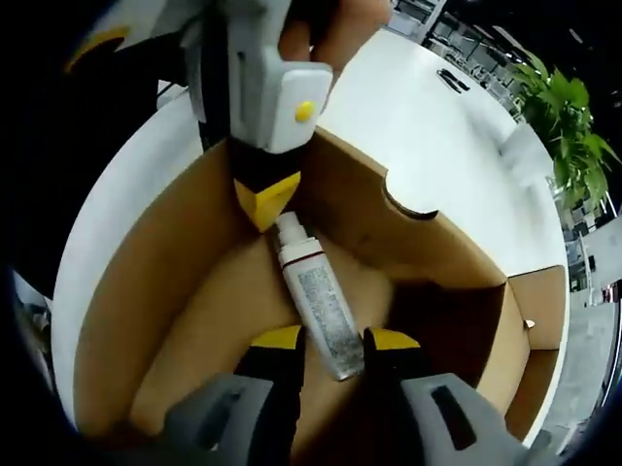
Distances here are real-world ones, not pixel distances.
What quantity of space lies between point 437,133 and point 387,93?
13.4 centimetres

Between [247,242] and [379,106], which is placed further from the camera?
[379,106]

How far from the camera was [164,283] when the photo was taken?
0.088 metres

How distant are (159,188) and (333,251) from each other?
177 mm

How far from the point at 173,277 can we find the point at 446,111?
63.6 cm

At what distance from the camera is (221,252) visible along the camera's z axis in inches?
5.23

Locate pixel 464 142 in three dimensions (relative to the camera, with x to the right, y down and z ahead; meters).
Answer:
(0.310, -0.215, 0.344)

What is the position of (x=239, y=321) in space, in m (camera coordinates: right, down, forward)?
(-0.059, 0.058, 0.126)

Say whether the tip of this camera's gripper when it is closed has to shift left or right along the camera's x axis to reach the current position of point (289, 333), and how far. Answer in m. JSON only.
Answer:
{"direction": "left", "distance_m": 0.030}

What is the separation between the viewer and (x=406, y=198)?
0.213 metres

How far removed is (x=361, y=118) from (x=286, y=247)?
0.771 feet

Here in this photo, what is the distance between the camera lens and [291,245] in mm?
126

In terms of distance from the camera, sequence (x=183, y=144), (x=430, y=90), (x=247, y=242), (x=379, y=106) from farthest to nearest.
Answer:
(x=430, y=90) > (x=379, y=106) > (x=183, y=144) > (x=247, y=242)

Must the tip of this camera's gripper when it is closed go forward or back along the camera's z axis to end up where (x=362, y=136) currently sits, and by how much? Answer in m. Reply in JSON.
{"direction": "forward", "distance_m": 0.112}

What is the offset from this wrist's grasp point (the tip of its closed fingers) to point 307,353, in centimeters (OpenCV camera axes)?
(-2.4, 2.6, -0.1)

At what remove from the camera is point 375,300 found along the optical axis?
14.4cm

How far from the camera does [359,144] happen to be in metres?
0.230

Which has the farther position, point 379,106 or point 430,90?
point 430,90

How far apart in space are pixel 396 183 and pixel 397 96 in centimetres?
27.8

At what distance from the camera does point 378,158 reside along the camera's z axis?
0.228m

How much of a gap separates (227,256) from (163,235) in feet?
0.231

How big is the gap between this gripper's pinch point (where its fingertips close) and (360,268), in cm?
4.3

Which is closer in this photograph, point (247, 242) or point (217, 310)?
point (217, 310)

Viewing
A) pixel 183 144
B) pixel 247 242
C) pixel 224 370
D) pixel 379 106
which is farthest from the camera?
pixel 379 106

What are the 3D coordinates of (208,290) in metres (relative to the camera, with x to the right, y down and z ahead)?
(-0.084, 0.038, 0.128)

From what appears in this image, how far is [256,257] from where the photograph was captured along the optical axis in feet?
0.478

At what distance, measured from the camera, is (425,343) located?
11.5 centimetres
